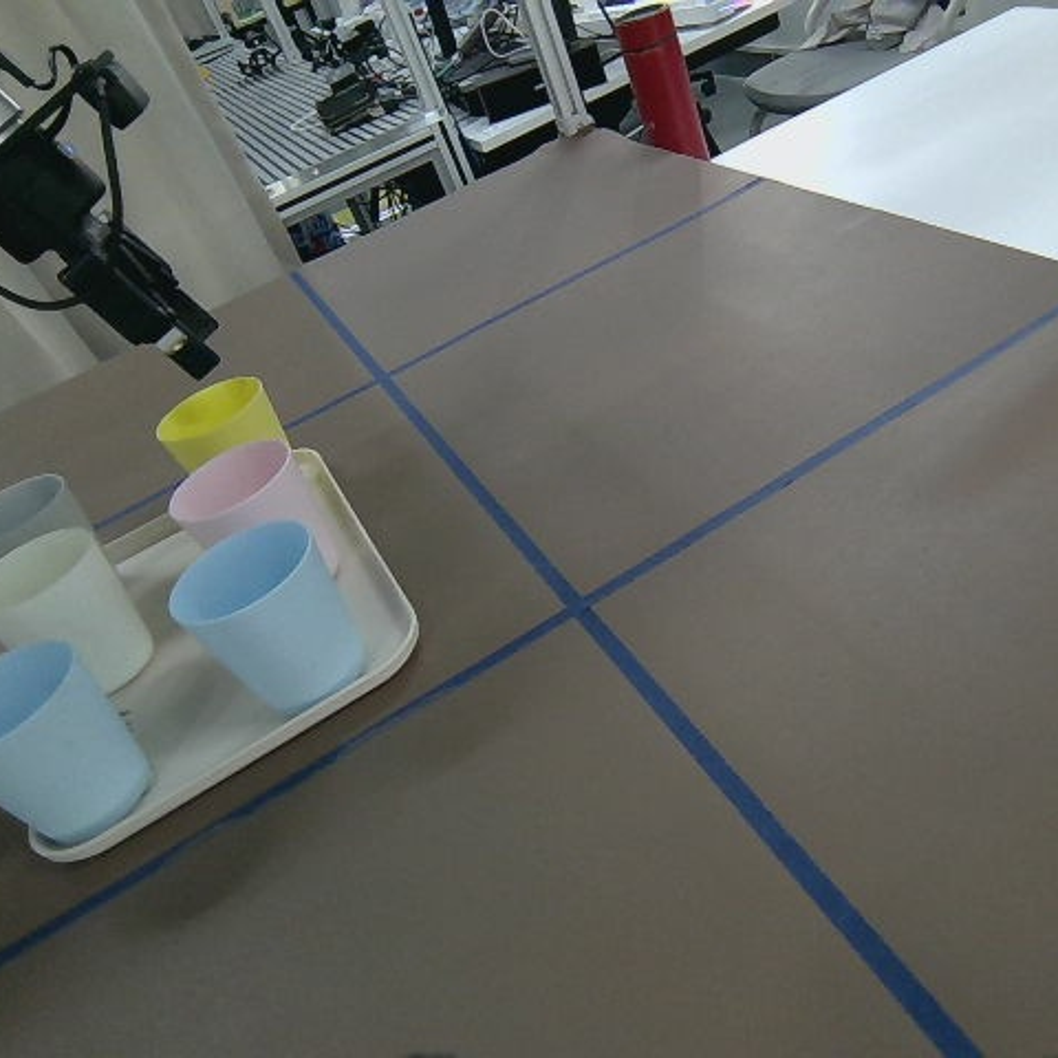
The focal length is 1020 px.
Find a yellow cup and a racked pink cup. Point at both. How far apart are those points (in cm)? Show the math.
Yellow cup: pixel (230, 413), depth ≈ 70.4 cm
Racked pink cup: pixel (250, 486), depth ≈ 62.3 cm
Difference in the image plane ≈ 7.0 cm
Depth difference = 70.4 − 62.3 = 8.1 cm
Straight-line distance = √(difference in the image plane² + depth difference²) = √(7.0² + 8.1²) = 10.7 cm
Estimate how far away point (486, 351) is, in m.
0.83
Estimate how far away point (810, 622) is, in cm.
48.5
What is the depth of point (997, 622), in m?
0.45
